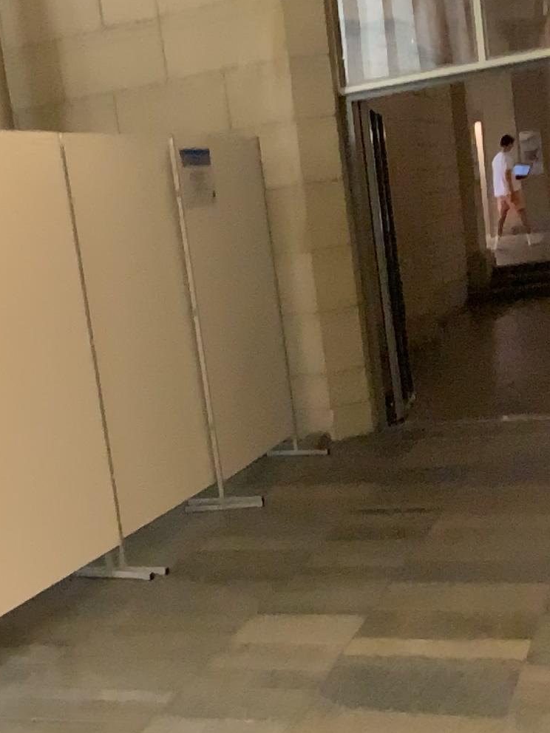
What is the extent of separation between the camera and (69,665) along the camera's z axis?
4081 millimetres

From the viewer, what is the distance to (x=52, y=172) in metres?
4.78

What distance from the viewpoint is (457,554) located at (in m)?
4.73

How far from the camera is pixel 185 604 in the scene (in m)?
4.57

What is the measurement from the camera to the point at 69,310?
4842 mm

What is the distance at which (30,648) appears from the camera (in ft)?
14.1

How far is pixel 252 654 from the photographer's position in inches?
157
